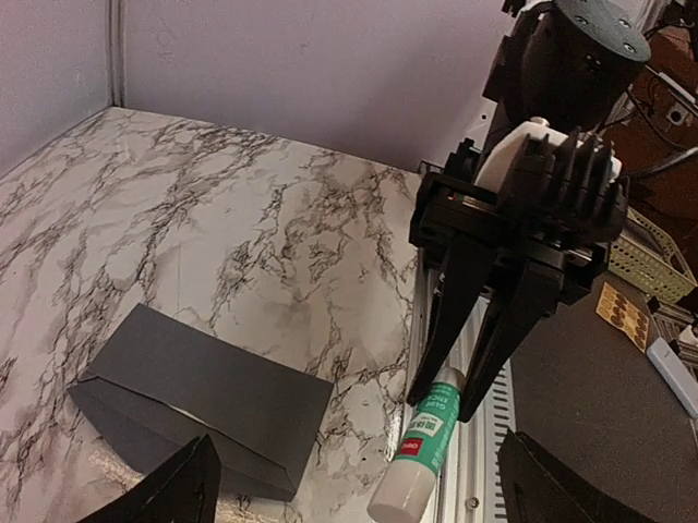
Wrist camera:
checking depth order, the point at 350,48 or the point at 602,406 nearer the camera?
(A) the point at 350,48
(B) the point at 602,406
(B) the point at 602,406
how far away is the point at 500,93 from the camera in this shot
(A) 80.5 centimeters
(B) 42.6 centimeters
(C) 22.5 centimeters
(C) 22.5 centimeters
the depth at the point at 111,392?
(A) 26.5 centimeters
(B) 49.4 centimeters
(A) 26.5 centimeters
Let me know the depth of the point at 313,180.
(A) 30.4 centimeters
(B) 106.5 centimeters
(C) 56.9 centimeters
(D) 199.3 centimeters
(C) 56.9 centimeters
Estimate how far from the lens the point at 372,35 is.
(A) 198.7 centimeters
(B) 56.5 centimeters
(C) 106.0 centimeters
(B) 56.5 centimeters
Along the viewing direction, how far away is the point at 175,70?
(A) 114.5 centimeters
(B) 64.9 centimeters
(B) 64.9 centimeters
How far apart, point to point, are the point at 500,93 and the point at 372,35?
(A) 8.0 centimeters
(B) 25.5 centimeters
(C) 45.5 centimeters
(D) 14.3 centimeters
(C) 45.5 centimeters
How far does the point at 175,70 sit from the point at 111,392?
(A) 68.3 centimeters
(B) 111.3 centimeters
(A) 68.3 centimeters
